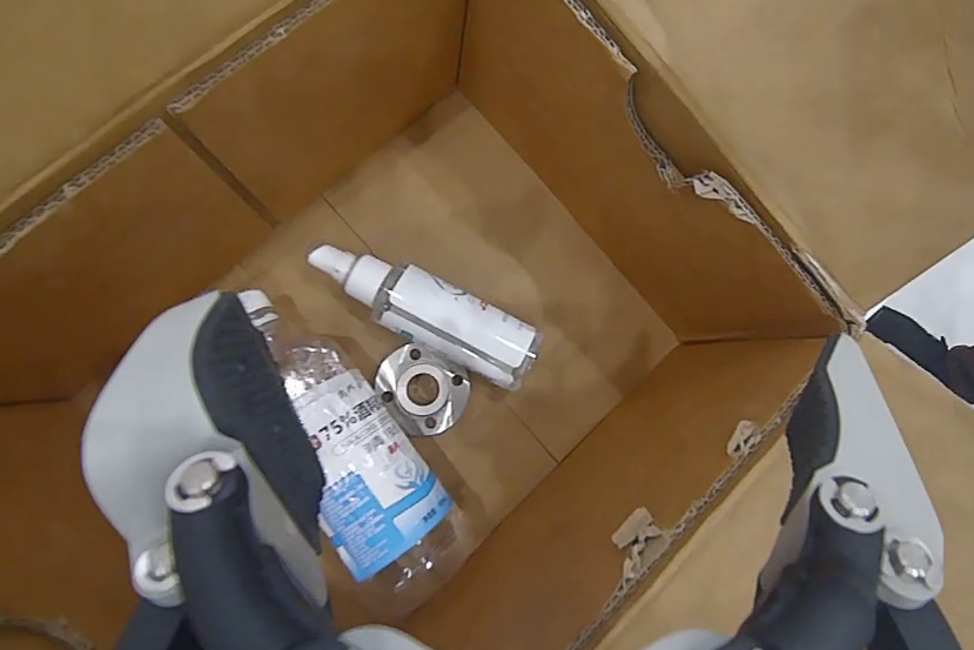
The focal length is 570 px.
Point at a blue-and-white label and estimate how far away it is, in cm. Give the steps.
Position in the image: (384, 497)
Endpoints: (304, 391), (408, 548)
Size in pixels = √((408 - 304)² + (548 - 391)²) = 188 px
True size ≈ 9.1 cm
Depth = focal length · true size / size in pixels = 570 · 9.1 / 188 = 27.6 cm
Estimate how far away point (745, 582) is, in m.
0.197
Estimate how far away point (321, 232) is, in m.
0.340
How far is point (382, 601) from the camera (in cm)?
32.1
